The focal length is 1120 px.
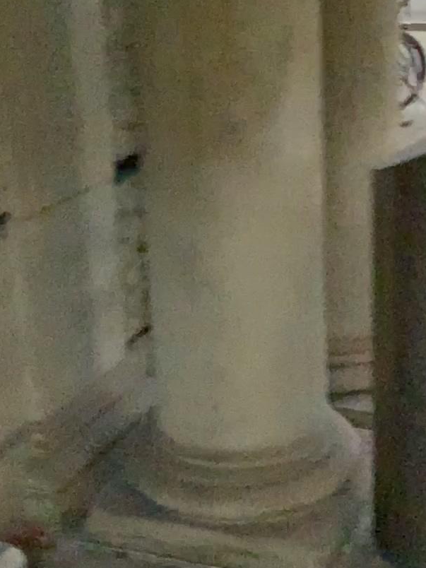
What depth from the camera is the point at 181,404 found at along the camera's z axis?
2.59 metres

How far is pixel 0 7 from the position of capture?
236 cm

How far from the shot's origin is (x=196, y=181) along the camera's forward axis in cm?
237

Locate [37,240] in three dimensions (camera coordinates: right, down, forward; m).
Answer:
(-0.40, -0.10, 2.62)

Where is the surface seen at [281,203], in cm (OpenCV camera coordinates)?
(14, -17, 235)

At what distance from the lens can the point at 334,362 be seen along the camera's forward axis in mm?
2573

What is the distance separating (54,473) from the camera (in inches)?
106

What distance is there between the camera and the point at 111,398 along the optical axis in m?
2.87

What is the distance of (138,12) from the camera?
2.35 m

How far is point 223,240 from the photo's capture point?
2.38 metres

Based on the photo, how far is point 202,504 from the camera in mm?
2548

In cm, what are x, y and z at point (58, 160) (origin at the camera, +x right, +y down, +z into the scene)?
(-36, -29, 265)
